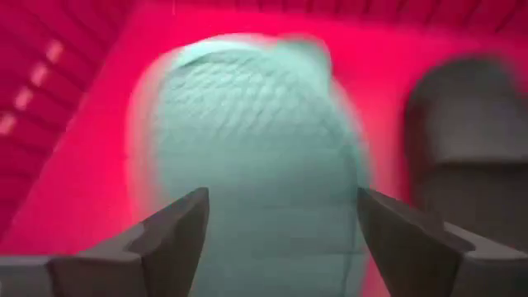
Is this statement true or false: the teal slide at (247,141) is not to the left of the black slide at (462,141)?
false
If the rule is 'grab the teal slide at (247,141) unless it is farther from the camera than the black slide at (462,141)', should the teal slide at (247,141) be grabbed?
yes
To get the black slide at (462,141) more centred, should the arm rotate the camera a bit right?
yes
